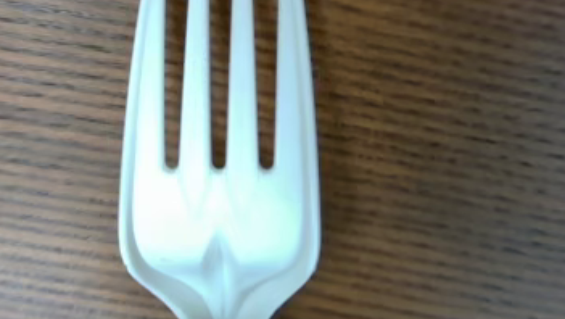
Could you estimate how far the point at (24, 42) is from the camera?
approximately 78 mm
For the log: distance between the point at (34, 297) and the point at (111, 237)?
approximately 20 mm
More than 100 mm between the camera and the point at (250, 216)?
no
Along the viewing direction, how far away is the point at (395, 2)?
approximately 80 mm
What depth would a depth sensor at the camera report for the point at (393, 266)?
approximately 94 mm
